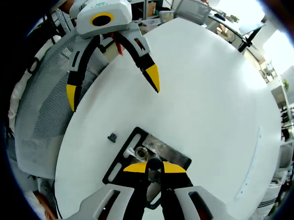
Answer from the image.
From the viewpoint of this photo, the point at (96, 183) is 16 cm away.
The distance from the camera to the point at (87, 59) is 12 cm.
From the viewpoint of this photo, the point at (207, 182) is 17 cm away.
